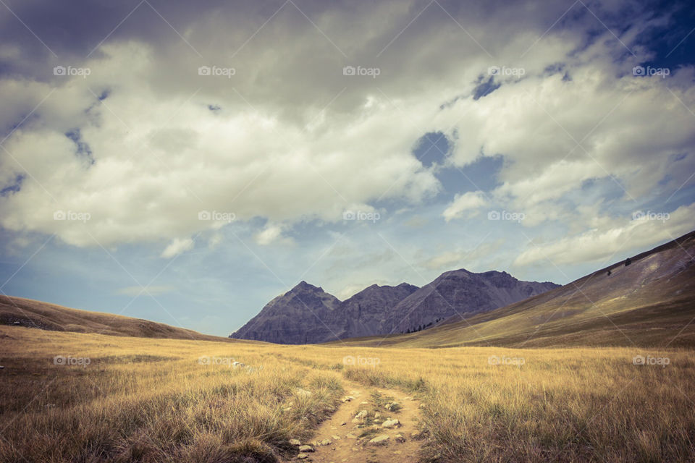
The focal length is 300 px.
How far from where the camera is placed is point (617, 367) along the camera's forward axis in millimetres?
13977

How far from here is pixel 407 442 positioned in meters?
6.37

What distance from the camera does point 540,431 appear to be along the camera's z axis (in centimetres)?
551

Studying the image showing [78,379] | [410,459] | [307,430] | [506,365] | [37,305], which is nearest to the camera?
[410,459]

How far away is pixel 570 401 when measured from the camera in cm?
693

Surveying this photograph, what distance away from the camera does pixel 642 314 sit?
190 feet

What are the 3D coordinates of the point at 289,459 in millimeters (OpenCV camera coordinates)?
(-1074, 4197, 5504)

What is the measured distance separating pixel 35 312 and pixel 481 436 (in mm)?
84237

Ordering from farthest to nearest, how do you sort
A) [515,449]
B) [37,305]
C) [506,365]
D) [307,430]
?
[37,305], [506,365], [307,430], [515,449]

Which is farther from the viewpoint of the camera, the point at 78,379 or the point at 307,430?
the point at 78,379

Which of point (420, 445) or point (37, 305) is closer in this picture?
point (420, 445)

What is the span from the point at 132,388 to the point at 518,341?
73.3 m

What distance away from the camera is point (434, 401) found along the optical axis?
8328 mm

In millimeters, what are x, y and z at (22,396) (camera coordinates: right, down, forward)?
(-10660, 5395, 9781)

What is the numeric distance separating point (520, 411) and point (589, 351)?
2692cm

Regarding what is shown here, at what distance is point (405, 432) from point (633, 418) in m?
4.41

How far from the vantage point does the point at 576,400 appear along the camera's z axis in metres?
6.86

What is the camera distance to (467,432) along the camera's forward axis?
531 cm

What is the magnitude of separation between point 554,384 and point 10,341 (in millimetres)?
41671

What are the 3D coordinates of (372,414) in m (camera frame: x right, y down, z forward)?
(0.74, 5.39, 8.80)

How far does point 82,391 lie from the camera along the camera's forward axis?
1041cm

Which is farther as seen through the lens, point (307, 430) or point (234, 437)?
point (307, 430)

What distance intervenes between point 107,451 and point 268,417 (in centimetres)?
271
